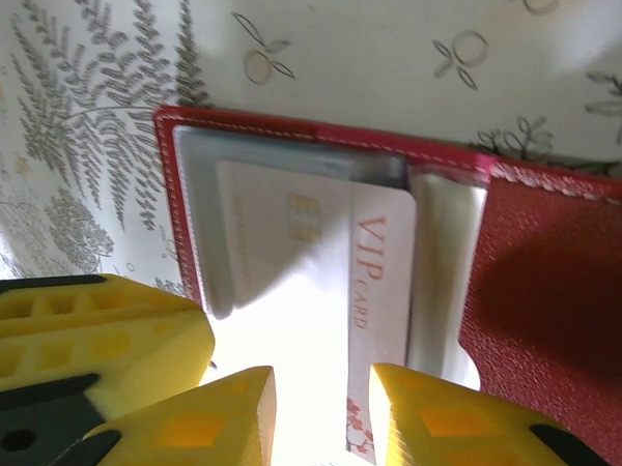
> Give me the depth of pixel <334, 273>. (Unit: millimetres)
105 millimetres
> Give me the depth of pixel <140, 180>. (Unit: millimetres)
157 millimetres
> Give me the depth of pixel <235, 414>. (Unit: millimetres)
68 millimetres
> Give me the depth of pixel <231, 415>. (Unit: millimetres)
68 millimetres
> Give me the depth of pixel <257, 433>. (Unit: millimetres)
71 millimetres
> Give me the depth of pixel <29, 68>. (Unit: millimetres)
175 millimetres
